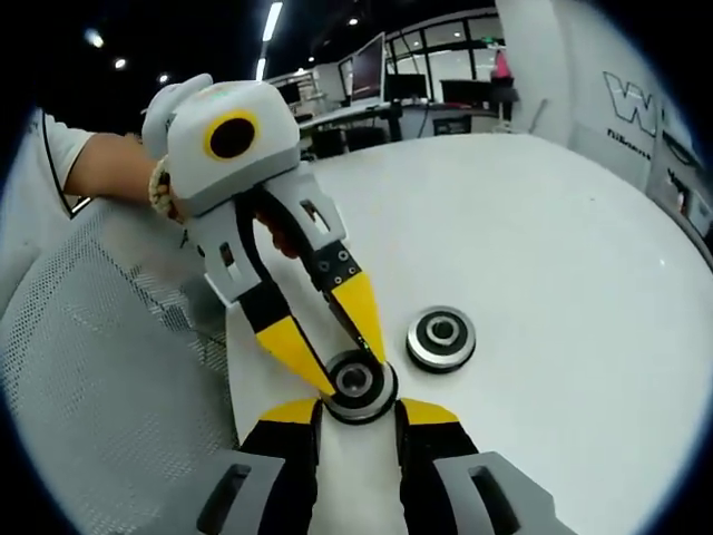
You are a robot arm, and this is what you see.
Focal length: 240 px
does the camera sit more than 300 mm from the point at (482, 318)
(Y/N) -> N
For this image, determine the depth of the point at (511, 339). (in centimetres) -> 13.5 cm
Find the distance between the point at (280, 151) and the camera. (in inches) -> 4.1 in
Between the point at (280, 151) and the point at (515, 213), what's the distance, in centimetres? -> 27.4 cm
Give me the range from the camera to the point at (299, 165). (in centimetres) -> 13.0 cm
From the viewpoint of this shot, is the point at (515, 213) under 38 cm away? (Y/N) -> Y
